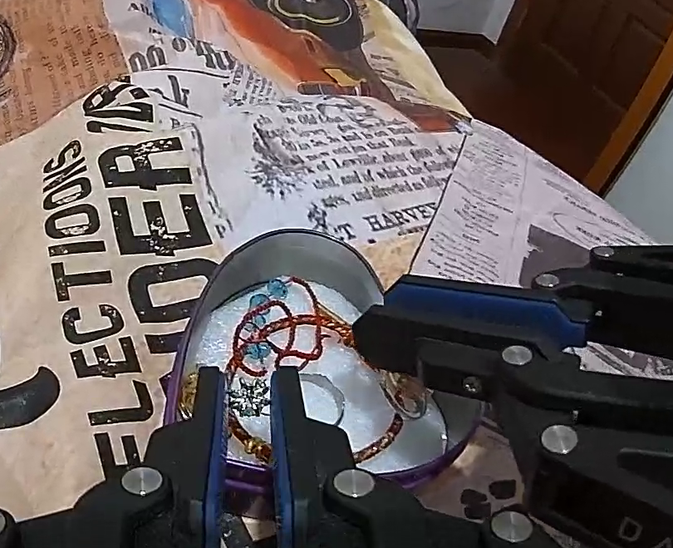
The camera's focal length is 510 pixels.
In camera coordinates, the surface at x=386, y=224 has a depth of 10 inches.
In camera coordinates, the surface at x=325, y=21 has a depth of 22 inches.
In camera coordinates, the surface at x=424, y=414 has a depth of 6 inches.
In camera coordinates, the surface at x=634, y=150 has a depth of 42 inches.
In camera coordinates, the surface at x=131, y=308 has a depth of 7 inches.
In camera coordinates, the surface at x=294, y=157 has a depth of 10 inches.
